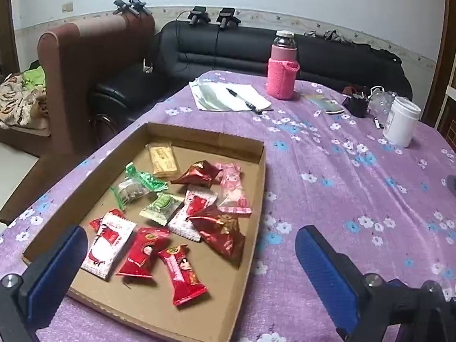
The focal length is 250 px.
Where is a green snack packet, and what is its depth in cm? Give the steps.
Location: (159, 211)
Endpoints: (151, 220), (171, 193)
Span in pixels = sqrt((171 - 151)**2 + (220 - 193)**2) = 34 px
Physical span ~ 4.0 cm
Distance from the camera = focal length * physical span / span in pixels = 250 * 4.0 / 34 = 29.4 cm
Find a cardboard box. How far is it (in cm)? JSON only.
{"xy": [202, 324], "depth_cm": 18.4}
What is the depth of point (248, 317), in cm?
18.9
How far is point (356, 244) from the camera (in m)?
0.252
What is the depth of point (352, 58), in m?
1.266
